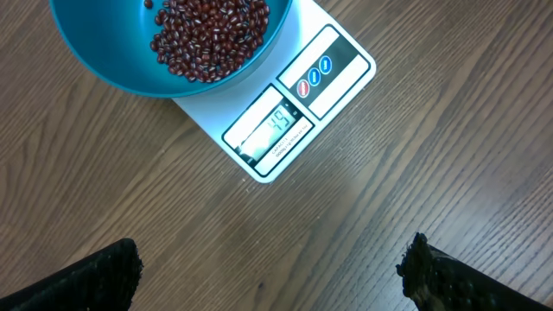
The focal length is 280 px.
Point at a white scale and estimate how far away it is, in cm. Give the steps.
Pixel: (263, 116)
Endpoints: (218, 145), (338, 24)
Span in the image = sqrt((338 - 218)^2 + (145 - 24)^2) = 170 px
Real span ≈ 15.2 cm
Depth = focal length * real span / span in the image = 280 * 15.2 / 170 = 25.0 cm
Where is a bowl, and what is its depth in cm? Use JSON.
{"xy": [108, 28], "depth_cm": 22.3}
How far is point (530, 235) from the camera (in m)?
0.248
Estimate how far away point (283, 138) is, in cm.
25.5
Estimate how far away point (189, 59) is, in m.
0.235
